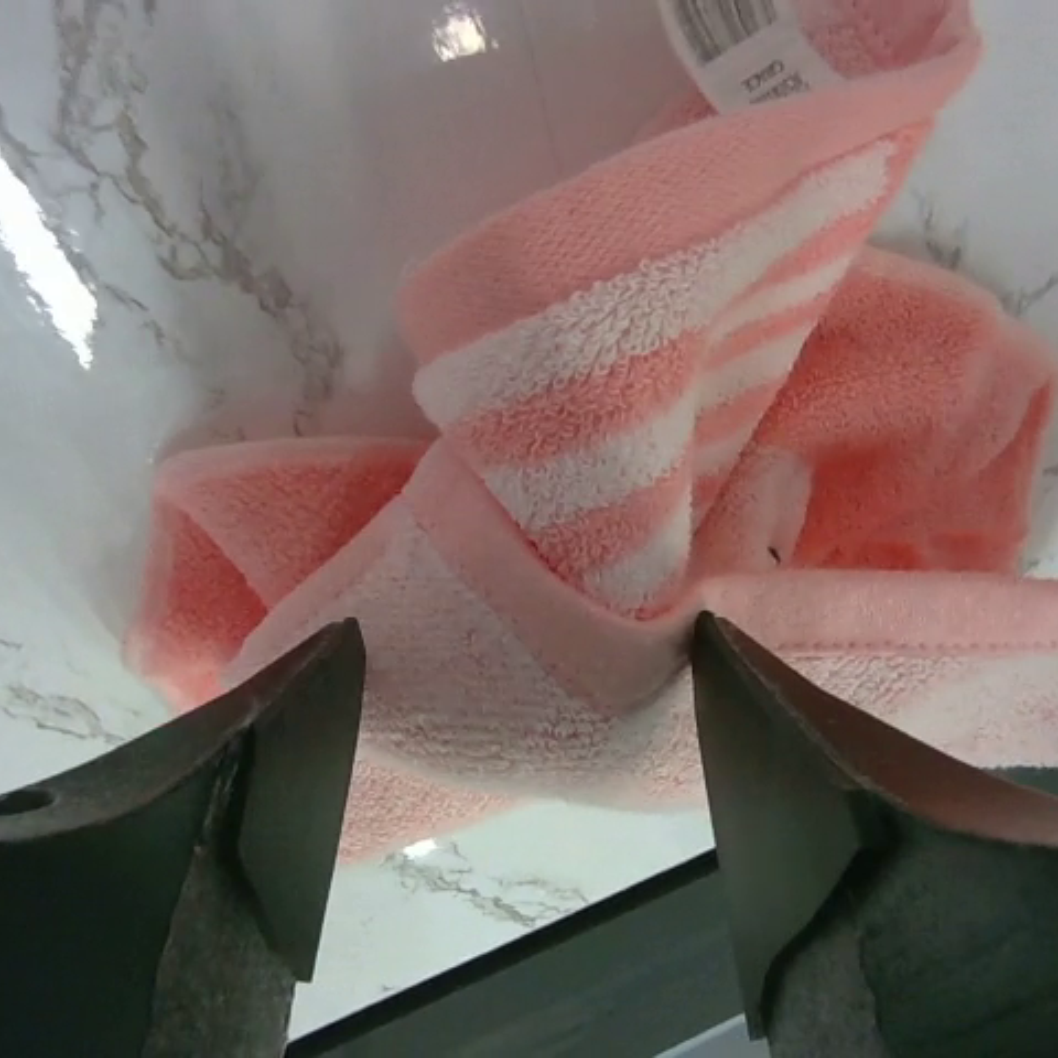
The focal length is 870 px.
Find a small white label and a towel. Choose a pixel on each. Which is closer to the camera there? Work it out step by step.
Small white label: at (748, 56), depth ≈ 16.3 cm
Towel: at (851, 386), depth ≈ 18.3 cm
Comparison: 16.3 < 18.3
Closer to the camera: small white label
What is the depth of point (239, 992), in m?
0.089
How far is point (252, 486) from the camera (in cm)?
16.6
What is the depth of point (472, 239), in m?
0.133
